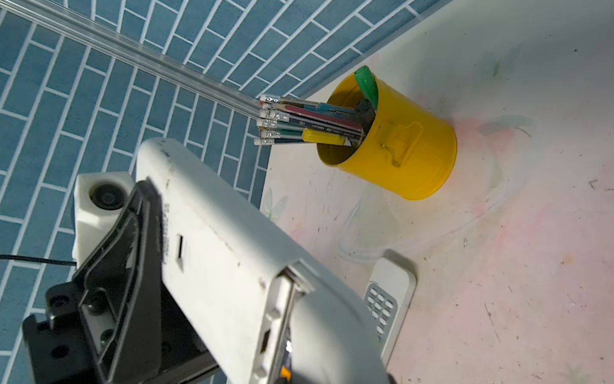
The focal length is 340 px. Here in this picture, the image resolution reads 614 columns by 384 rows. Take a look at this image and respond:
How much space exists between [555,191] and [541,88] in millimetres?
91

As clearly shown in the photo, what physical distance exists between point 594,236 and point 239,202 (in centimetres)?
25.4

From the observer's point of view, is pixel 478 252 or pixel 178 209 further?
pixel 478 252

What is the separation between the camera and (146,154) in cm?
15.6

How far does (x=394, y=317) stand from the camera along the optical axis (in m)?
0.34

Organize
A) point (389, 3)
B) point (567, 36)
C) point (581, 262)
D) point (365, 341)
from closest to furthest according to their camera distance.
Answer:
1. point (365, 341)
2. point (581, 262)
3. point (567, 36)
4. point (389, 3)

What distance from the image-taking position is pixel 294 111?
1.083ft

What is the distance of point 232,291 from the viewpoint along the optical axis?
112mm

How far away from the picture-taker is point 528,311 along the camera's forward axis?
0.25 meters

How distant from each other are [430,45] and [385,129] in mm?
197

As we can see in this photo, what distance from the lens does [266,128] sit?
0.34 metres

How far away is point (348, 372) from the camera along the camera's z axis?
0.07 m

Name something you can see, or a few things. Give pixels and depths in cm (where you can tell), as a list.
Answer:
- batteries [285,368]
- bent white cover [333,352]: 7.7 cm

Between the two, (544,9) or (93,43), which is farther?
(93,43)

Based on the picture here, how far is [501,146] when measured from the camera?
310 mm

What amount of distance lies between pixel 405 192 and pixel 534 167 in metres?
0.12

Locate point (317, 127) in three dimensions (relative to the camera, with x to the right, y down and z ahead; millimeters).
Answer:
(12, -58, 335)

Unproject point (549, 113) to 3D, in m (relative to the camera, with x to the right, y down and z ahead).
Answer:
(0.208, -0.062, 0.281)
